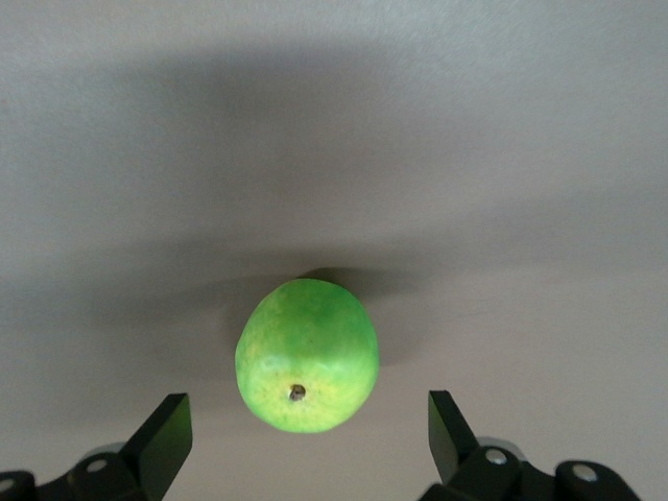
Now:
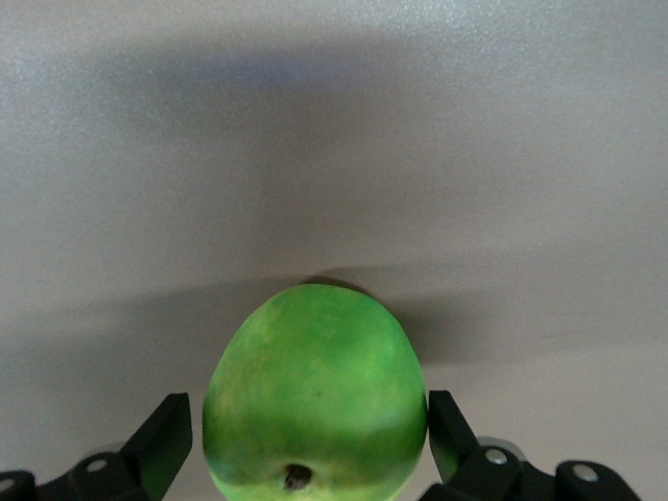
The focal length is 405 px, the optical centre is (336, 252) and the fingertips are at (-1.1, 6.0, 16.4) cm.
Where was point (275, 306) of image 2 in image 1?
[282, 292]
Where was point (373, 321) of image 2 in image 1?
[343, 302]
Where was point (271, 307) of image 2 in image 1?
[280, 292]
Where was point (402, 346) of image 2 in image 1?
[361, 316]
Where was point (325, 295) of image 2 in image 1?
[314, 286]
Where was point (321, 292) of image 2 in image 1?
[311, 284]
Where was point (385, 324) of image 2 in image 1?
[351, 304]
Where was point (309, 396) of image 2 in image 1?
[305, 342]
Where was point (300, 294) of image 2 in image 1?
[297, 285]
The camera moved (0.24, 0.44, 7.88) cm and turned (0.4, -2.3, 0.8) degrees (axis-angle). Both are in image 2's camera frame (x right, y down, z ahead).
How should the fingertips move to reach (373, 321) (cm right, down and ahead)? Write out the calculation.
In image 1: (343, 302)
Lens distortion: small
Corrected for the turn = (343, 302) rotated by (-0.4, 2.3, -0.8) degrees = (360, 305)
Disparity in y = 305 - 321 = -16 px
Pixels from centre = 305 - 252 = 53 px
Depth = (focal length * move down - pixels from centre * move ahead) / disparity = (405 * 0.44 - 53 * 7.88) / (-16) = (178.2 - 417.64) / (-16) = -239.44 / (-16) = 15.0 cm
Right of the camera = (x - centre x) * depth / focal length = (373 - 336) * 15.0 / 405 = 1.4 cm
Down from the camera = (y - centre y) * depth / focal length = (321 - 252) * 15.0 / 405 = 2.6 cm
Offset = (right, down, depth) - fingertips = (1.4, 2.6, 15.0) - (-1.1, 6.0, 16.4) = (2.5, -3.4, -1.4) cm
Between the fingers? no
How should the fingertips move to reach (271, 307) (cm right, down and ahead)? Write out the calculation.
In image 1: (280, 292)
Lens distortion: small
Corrected for the turn = (280, 292) rotated by (-0.4, 2.3, -0.8) degrees = (297, 295)
Disparity in x = 297 - 271 = 26 px
Pixels from centre = 297 - 336 = -39 px
Depth = (focal length * move right - pixels from centre * move ahead) / disparity = (405 * 0.24 - (-39) * 7.88) / 26 = (97.2 - (-307.32)) / 26 = 404.52 / 26 = 15.6 cm
Right of the camera = (x - centre x) * depth / focal length = (271 - 336) * 15.6 / 405 = -2.5 cm
Down from the camera = (y - centre y) * depth / focal length = (307 - 252) * 15.6 / 405 = 2.1 cm
Offset = (right, down, depth) - fingertips = (-2.5, 2.1, 15.6) - (-1.1, 6.0, 16.4) = (-1.4, -3.9, -0.8) cm
Between the fingers? no
